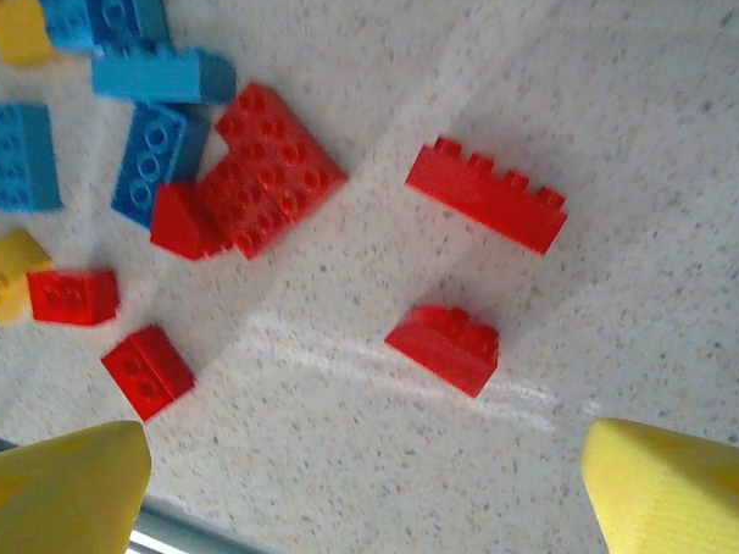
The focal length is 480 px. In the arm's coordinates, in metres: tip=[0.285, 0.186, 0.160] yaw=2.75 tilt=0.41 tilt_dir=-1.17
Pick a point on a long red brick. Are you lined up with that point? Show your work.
Long red brick: at (487, 194)
Going straight down, the gripper lands at: (452, 284)
Gap right in the image ≈ 0.016 m
Gap up in the image ≈ 0.045 m
Image right, in the arm's axes = (cos(yaw), sin(yaw)) = (cos(2.75), sin(2.75)) = (-0.924, 0.382)
Image up, in the arm's axes = (-sin(yaw), cos(yaw)) = (-0.382, -0.924)
Move = gap right × image right + gap up × image up = 0.016 × (-0.924, 0.382) + 0.045 × (-0.382, -0.924) = (-0.032, -0.035) m
Goal = tip + move = (0.285, 0.186) + (-0.032, -0.035) = (0.253, 0.151) m
Length of the move = √((-0.032)² + (-0.035)²) = 0.047 m
Lined up (within 0.02 m)? 0.047 ≥ 0.02, so no
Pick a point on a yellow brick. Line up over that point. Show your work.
Yellow brick: at (7, 271)
Going straight down, the gripper lands at: (452, 284)
Gap right in the image ≈ -0.275 m
Gap up in the image ≈ -0.002 m
Image right, in the arm's axes = (cos(yaw), sin(yaw)) = (cos(2.75), sin(2.75)) = (-0.924, 0.382)
Image up, in the arm's axes = (-sin(yaw), cos(yaw)) = (-0.382, -0.924)
Move = gap right × image right + gap up × image up = -0.275 × (-0.924, 0.382) + (-0.002) × (-0.382, -0.924) = (0.255, -0.103) m
Goal = tip + move = (0.285, 0.186) + (0.255, -0.103) = (0.540, 0.083) m
Length of the move = √(0.255² + (-0.103)²) = 0.275 m
Lined up before moving (within 0.02 m)? 0.275 ≥ 0.02, so no
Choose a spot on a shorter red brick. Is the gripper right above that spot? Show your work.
Shorter red brick: at (444, 347)
Going straight down, the gripper lands at: (452, 284)
Gap right in the image ≈ 0.001 m
Gap up in the image ≈ -0.021 m
Image right, in the arm's axes = (cos(yaw), sin(yaw)) = (cos(2.75), sin(2.75)) = (-0.924, 0.382)
Image up, in the arm's axes = (-sin(yaw), cos(yaw)) = (-0.382, -0.924)
Move = gap right × image right + gap up × image up = 0.001 × (-0.924, 0.382) + (-0.021) × (-0.382, -0.924) = (0.007, 0.020) m
Goal = tip + move = (0.285, 0.186) + (0.007, 0.020) = (0.292, 0.206) m
Length of the move = √(0.007² + 0.020²) = 0.021 m
Lined up (within 0.02 m)? 0.021 ≥ 0.02, so no
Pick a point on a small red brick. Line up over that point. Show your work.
Small red brick: at (148, 369)
Going straight down, the gripper lands at: (452, 284)
Gap right in the image ≈ -0.171 m
Gap up in the image ≈ -0.055 m
Image right, in the arm's axes = (cos(yaw), sin(yaw)) = (cos(2.75), sin(2.75)) = (-0.924, 0.382)
Image up, in the arm's axes = (-sin(yaw), cos(yaw)) = (-0.382, -0.924)
Move = gap right × image right + gap up × image up = -0.171 × (-0.924, 0.382) + (-0.055) × (-0.382, -0.924) = (0.179, -0.015) m
Goal = tip + move = (0.285, 0.186) + (0.179, -0.015) = (0.464, 0.171) m
Length of the move = √(0.179² + (-0.015)²) = 0.180 m
Lined up before moving (within 0.02 m)? 0.180 ≥ 0.02, so no
